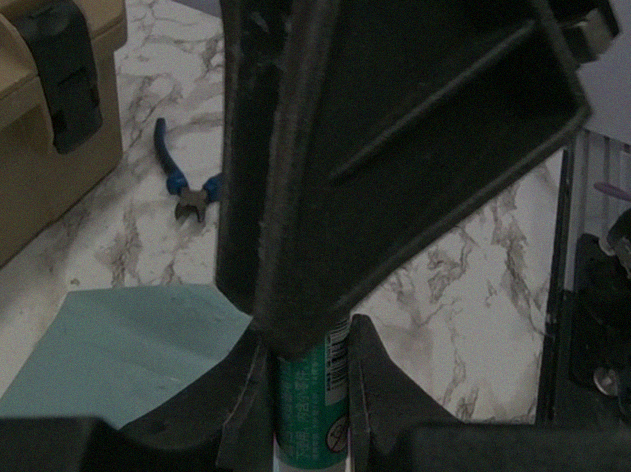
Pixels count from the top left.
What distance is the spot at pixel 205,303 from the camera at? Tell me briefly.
437mm or so.
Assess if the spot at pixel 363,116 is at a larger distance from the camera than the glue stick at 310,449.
Yes
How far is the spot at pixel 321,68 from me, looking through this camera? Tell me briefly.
Looks like 95mm.
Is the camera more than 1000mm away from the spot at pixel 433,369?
No
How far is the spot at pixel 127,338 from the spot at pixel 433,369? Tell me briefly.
I'd say 263mm.
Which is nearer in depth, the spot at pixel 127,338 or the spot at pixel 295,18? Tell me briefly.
The spot at pixel 295,18 sits closer.
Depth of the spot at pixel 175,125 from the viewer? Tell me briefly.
Approximately 616mm.
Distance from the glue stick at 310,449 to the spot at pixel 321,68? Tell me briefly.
Best guess: 72mm.
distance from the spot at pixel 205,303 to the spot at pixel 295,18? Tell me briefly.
364mm or so.
